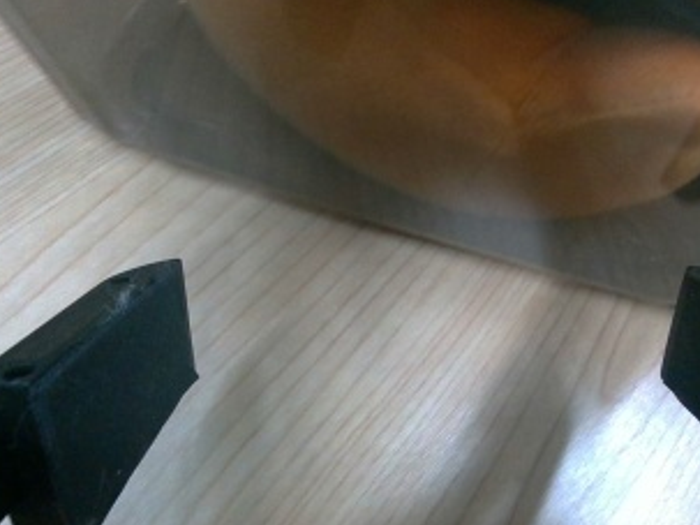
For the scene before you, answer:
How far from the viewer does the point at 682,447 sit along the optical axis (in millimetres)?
112

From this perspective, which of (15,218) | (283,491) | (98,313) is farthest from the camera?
(15,218)

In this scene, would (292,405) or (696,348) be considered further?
(292,405)

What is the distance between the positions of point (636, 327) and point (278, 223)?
9.6 cm

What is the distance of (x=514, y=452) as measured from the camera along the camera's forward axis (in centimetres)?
10.9

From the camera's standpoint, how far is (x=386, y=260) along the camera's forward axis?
0.13 m

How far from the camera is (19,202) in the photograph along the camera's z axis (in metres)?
0.13

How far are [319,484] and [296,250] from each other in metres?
0.06

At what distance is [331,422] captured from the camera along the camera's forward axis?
0.361ft

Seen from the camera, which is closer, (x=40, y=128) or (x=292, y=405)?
(x=292, y=405)

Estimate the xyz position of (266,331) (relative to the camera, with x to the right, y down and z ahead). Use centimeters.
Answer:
(-1.9, 1.6, 11.8)

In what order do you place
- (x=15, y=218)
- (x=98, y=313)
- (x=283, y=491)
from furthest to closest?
(x=15, y=218), (x=283, y=491), (x=98, y=313)

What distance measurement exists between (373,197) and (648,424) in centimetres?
8.5

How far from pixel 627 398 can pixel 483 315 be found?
3.9cm

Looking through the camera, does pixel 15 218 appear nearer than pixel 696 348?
No

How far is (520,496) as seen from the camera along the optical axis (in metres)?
0.10

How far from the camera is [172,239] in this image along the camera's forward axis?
12.7 cm

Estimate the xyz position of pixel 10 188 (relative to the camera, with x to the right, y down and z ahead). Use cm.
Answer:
(-8.5, -1.8, 13.0)

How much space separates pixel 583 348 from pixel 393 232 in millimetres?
56

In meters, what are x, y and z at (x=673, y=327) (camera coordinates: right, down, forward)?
(0.057, 0.011, 0.085)

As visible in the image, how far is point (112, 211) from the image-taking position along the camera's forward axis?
129 mm

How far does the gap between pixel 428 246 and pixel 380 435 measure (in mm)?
49

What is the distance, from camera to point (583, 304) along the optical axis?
12.5cm
